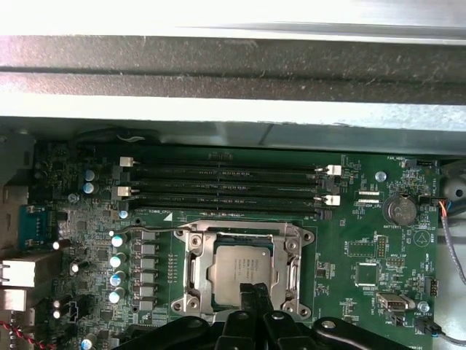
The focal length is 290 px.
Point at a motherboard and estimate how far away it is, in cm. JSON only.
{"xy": [157, 230], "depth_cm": 20.1}
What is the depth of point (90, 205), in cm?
21.6
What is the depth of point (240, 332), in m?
0.09
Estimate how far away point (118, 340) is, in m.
0.21
